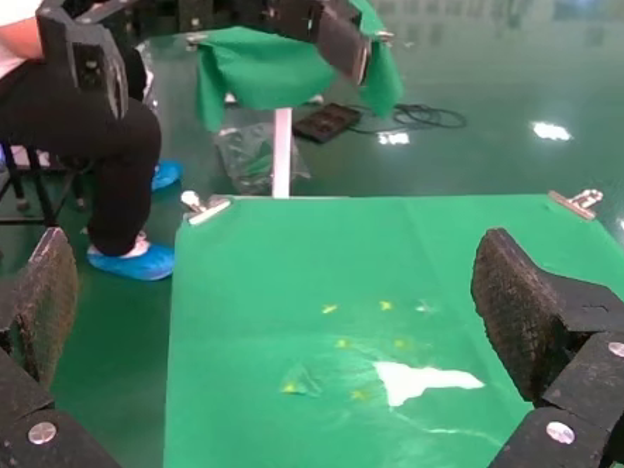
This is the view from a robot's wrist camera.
1. Please report the distance between the lens and point (489, 116). Reply in plain English.
Roughly 2.56m.
2. Which lies at a shorter distance from the camera: point (469, 247) or point (579, 158)? Reply in plain English.
Point (469, 247) sits closer.
3. Point (579, 158) from point (127, 416), distance? Reply in plain English.
Roughly 1.87m.
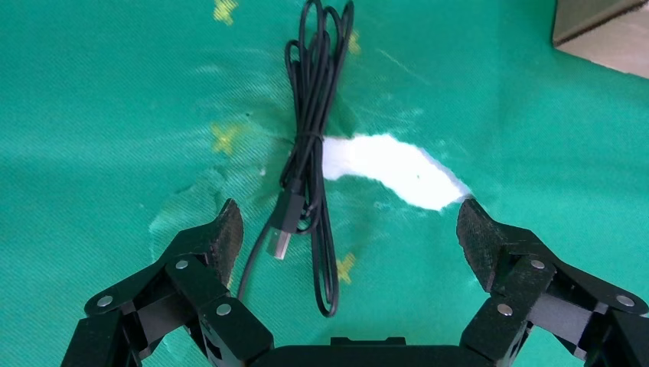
4. Please report the distance between the lens and point (550, 144). Reply in plain English.
Roughly 0.21m.
5. Which lies at a shorter distance from the camera: point (278, 187) or point (556, 131)? Reply in plain English.
Point (278, 187) sits closer.
6. Point (32, 336) from point (471, 73), distance? Reply in plain English.
Roughly 0.26m.
